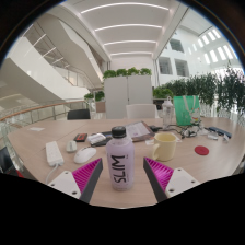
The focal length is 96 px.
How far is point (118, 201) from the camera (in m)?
0.165
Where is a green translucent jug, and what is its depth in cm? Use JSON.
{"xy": [186, 109], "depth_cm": 66.9}
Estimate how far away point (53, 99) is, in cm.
299.1
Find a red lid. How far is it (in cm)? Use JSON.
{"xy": [201, 150], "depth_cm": 31.9}
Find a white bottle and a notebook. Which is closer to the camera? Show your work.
White bottle: at (120, 151), depth ≈ 16.5 cm
Notebook: at (139, 131), depth ≈ 59.4 cm
Compare the depths: 16.5 < 59.4
Closer: white bottle
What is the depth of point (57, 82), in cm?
274.1
